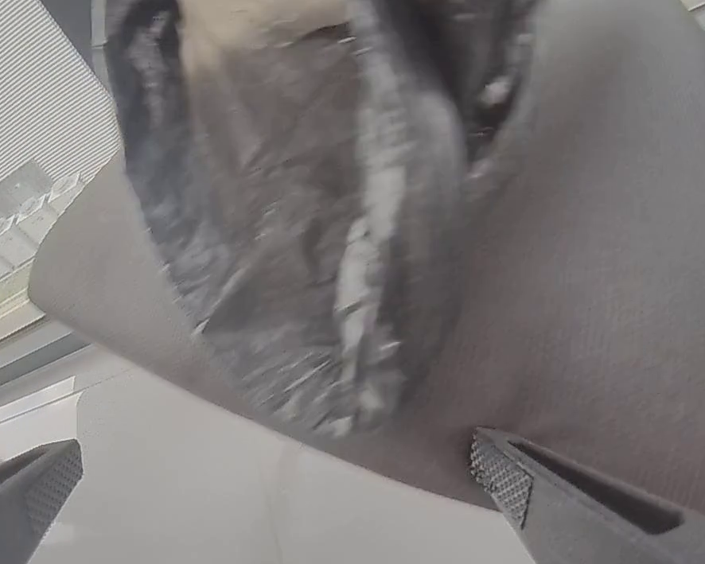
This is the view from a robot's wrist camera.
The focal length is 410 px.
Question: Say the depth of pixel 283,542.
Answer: 49.0 centimetres.

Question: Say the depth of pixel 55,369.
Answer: 76.9 centimetres.

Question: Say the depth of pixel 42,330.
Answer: 76.8 centimetres.

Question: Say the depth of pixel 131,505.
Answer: 55.6 centimetres.

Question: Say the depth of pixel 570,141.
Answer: 14.9 centimetres.

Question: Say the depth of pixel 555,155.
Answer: 14.7 centimetres.

